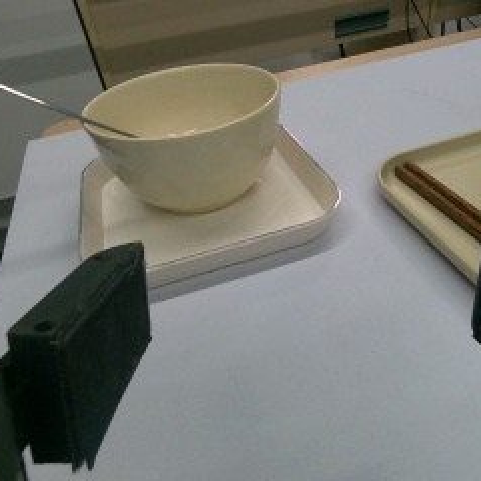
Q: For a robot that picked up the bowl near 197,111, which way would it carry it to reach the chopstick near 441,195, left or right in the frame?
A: Right.
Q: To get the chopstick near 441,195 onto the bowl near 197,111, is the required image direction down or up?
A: Up.
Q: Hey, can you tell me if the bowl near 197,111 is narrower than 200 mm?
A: Yes.
